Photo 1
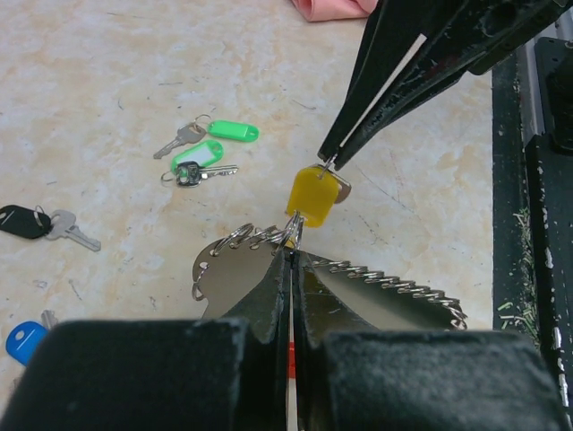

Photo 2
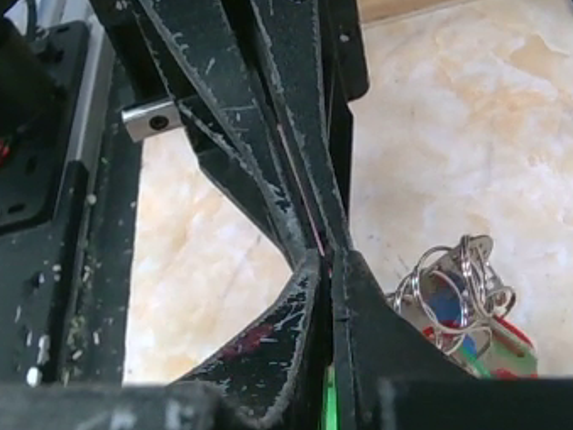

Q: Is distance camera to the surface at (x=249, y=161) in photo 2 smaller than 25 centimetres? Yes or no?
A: yes
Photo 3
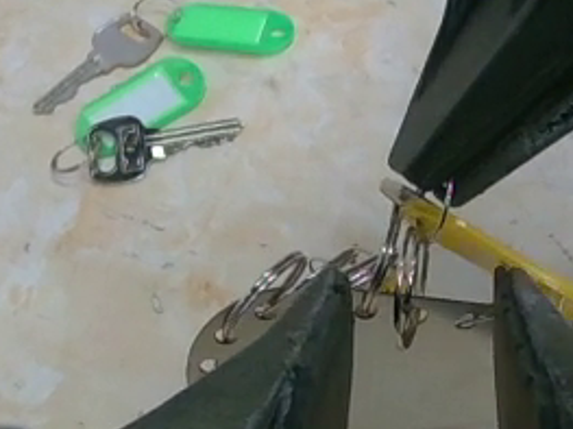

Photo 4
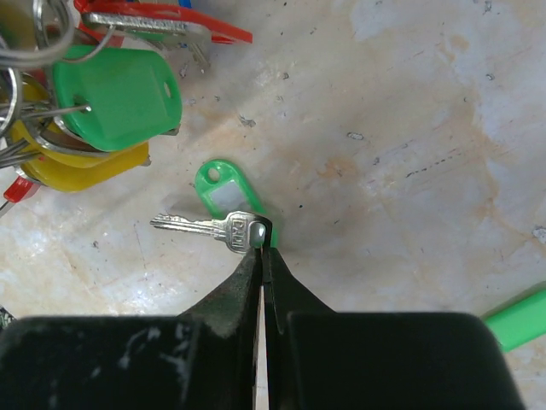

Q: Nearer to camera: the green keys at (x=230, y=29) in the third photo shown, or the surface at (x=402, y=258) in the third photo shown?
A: the surface at (x=402, y=258) in the third photo shown
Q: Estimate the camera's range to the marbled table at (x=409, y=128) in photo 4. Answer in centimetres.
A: 12.6 centimetres
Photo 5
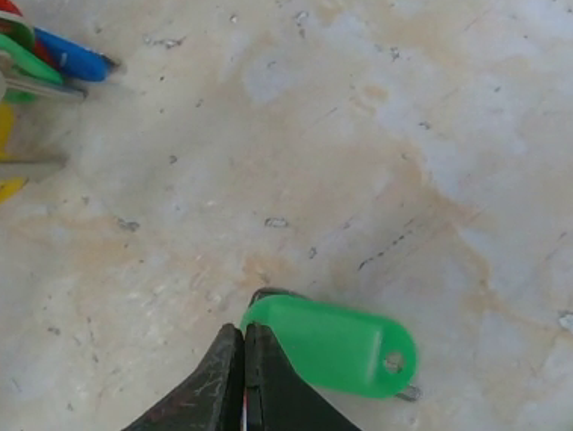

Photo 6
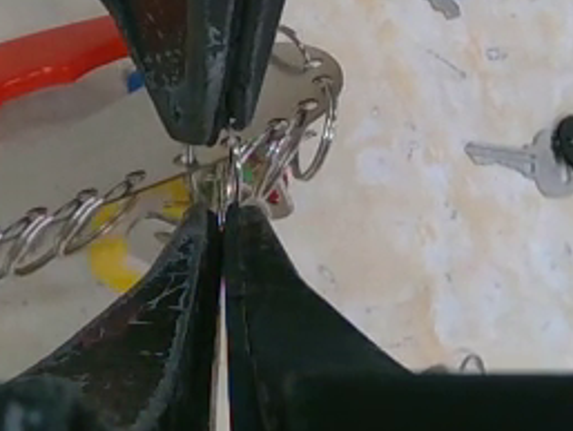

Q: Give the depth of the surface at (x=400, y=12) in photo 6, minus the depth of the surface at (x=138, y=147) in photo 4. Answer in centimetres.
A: 19.8 centimetres
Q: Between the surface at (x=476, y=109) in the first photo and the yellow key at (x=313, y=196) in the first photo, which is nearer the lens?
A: the yellow key at (x=313, y=196) in the first photo
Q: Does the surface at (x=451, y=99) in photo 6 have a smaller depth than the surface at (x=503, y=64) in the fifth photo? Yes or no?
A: no
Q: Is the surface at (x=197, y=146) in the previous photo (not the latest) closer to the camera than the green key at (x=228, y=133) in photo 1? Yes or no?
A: yes
